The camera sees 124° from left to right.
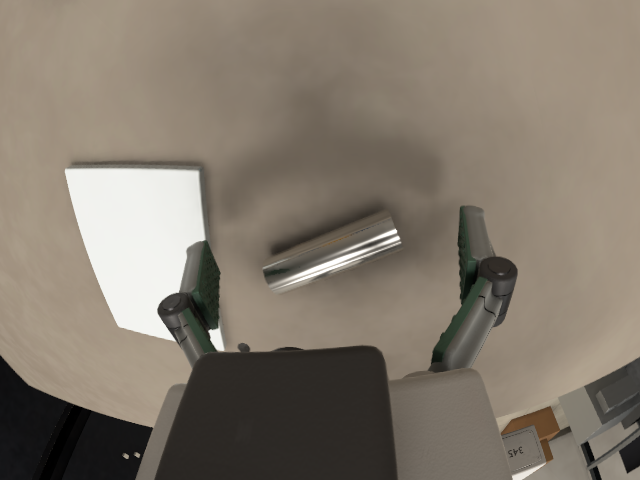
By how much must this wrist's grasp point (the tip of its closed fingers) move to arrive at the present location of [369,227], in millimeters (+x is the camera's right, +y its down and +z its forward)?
(23, -8, 16)

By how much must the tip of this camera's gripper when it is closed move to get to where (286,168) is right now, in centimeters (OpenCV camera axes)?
(-2.7, -4.5, 2.1)

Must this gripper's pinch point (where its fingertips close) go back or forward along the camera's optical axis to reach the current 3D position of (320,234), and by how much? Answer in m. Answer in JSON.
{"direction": "forward", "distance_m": 0.044}

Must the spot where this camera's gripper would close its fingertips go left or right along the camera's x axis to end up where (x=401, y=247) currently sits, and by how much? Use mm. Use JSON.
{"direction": "right", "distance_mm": 43}

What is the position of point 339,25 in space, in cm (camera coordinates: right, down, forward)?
(1.1, -11.8, 13.2)

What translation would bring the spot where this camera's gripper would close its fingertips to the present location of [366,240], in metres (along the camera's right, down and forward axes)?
(0.021, 0.000, 0.015)

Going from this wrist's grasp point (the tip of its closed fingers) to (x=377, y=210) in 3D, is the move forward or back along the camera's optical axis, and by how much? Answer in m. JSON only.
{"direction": "forward", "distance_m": 0.033}

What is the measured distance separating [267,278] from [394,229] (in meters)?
0.087

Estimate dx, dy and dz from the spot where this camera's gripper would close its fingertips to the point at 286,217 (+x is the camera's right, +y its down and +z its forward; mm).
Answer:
(-29, -16, 39)

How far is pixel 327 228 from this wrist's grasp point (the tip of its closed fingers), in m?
0.043

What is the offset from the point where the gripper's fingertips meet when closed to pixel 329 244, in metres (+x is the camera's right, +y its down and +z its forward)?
(-0.001, 0.002, 0.023)

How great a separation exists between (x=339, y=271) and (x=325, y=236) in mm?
24

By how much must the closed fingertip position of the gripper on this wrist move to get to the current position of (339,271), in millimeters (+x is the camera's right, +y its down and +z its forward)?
(6, 19, 27)

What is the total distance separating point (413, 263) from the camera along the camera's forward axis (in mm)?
212

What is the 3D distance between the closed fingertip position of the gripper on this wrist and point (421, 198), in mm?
71

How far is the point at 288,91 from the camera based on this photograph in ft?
0.505

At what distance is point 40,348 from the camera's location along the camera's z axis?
358mm

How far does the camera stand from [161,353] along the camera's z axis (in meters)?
0.295

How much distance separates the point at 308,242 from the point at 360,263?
0.120 feet

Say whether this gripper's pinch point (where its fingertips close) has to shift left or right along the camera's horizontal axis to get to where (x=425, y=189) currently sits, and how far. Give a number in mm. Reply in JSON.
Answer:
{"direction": "right", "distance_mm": 62}
